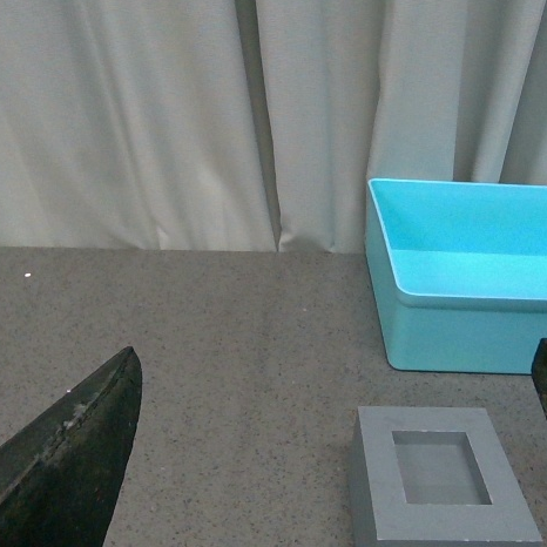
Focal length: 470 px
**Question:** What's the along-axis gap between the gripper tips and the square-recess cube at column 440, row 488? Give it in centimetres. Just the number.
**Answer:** 10.3

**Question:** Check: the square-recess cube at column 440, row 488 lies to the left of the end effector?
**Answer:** No

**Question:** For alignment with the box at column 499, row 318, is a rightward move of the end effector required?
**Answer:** Yes

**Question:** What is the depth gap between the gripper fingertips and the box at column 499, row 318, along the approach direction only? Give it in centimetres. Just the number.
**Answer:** 25.3

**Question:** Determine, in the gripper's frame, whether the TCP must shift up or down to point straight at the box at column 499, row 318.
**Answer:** down

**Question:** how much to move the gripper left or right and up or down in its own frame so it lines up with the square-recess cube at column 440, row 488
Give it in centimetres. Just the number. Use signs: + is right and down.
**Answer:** [8.5, 19.2]

